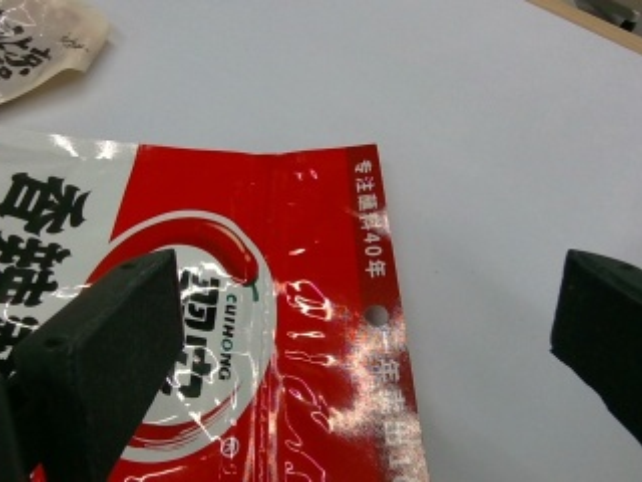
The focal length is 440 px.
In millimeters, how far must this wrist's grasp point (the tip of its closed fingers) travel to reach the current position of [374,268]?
45

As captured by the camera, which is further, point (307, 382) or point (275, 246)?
point (275, 246)

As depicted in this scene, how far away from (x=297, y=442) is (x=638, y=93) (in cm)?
30.3

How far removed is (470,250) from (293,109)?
10.7 cm

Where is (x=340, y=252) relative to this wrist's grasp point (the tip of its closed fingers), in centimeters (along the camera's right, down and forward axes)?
(-0.4, -0.2, 4.8)

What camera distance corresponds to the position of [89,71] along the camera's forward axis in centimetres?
20.7

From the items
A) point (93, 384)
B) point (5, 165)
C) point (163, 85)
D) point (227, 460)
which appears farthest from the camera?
point (163, 85)

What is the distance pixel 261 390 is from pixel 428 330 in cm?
6.2

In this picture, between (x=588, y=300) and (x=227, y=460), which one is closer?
(x=588, y=300)

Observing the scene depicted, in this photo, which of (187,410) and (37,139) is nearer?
(187,410)

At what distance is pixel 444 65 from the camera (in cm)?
25.9

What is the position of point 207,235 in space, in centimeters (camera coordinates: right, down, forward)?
(-4.1, -0.2, 16.1)

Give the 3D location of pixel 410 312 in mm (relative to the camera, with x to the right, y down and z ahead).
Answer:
(32, 26, 157)

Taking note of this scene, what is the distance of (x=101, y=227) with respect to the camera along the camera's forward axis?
0.16 meters

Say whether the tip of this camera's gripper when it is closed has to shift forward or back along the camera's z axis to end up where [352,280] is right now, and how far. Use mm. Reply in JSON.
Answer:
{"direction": "forward", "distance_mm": 41}

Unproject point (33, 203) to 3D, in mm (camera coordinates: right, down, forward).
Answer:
(-102, -13, 155)

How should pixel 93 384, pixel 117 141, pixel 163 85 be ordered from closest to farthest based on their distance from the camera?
pixel 93 384, pixel 117 141, pixel 163 85

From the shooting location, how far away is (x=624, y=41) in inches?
14.22

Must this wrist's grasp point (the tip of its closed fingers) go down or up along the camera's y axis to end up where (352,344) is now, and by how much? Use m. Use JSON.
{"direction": "down", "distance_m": 0.027}

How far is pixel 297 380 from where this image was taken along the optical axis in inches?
5.20

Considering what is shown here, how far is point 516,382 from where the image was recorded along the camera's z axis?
5.80 inches

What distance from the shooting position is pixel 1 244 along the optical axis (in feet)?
0.47

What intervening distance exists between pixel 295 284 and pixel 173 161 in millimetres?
76

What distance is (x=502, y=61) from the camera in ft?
0.89

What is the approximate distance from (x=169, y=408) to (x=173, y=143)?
11.2 centimetres

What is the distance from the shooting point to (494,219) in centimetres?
19.0

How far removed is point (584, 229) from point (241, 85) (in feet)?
0.58
